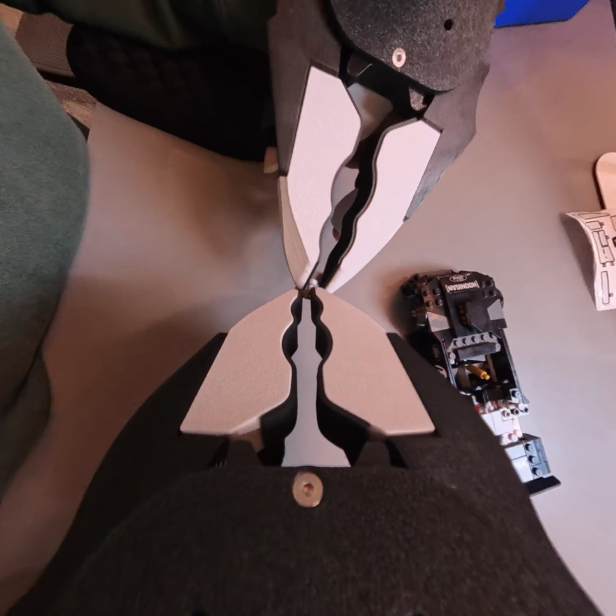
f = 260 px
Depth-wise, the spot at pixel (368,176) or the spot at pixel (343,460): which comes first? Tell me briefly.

The spot at pixel (368,176).

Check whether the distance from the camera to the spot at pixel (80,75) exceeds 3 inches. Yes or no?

yes

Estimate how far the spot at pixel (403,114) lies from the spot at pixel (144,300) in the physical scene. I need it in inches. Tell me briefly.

Roughly 7.7 inches.

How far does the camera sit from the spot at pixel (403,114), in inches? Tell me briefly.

Approximately 4.8 inches.

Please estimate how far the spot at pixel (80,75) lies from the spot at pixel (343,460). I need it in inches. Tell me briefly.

Roughly 13.7 inches.

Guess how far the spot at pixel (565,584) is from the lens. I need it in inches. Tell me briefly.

That's 1.6 inches.

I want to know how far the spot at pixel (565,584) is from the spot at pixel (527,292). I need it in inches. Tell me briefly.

Just about 10.3 inches.

